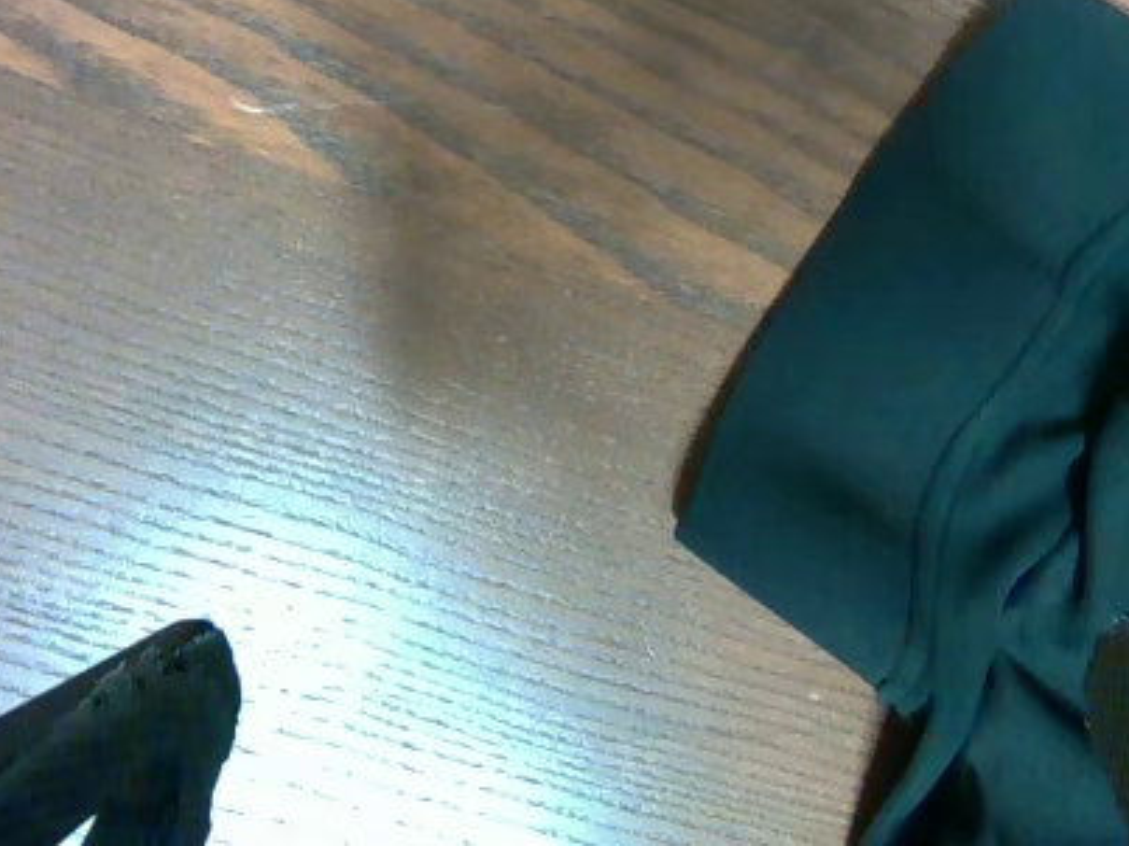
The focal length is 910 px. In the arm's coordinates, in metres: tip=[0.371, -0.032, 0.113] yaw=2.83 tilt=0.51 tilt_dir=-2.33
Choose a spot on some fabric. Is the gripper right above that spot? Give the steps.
Fabric: pixel (1085, 415)
Spot straight below the gripper: (534, 486)
Error right in the picture ≈ 0.148 m
Error up in the picture ≈ 0.015 m
Picture right, in the arm's axes = (cos(yaw), sin(yaw)) = (cos(2.83), sin(2.83)) = (-0.952, 0.307)
Picture up, in the arm's axes = (-sin(yaw), cos(yaw)) = (-0.307, -0.952)
Move = error right × picture right + error up × picture up = 0.148 × (-0.952, 0.307) + 0.015 × (-0.307, -0.952) = (-0.146, 0.031) m
New position = tip + move = (0.371, -0.032) + (-0.146, 0.031) = (0.225, -0.001) m
Length of the move = √((-0.146)² + 0.031²) = 0.149 m
Lined up (within 0.02 m)? 0.149 ≥ 0.02, so no
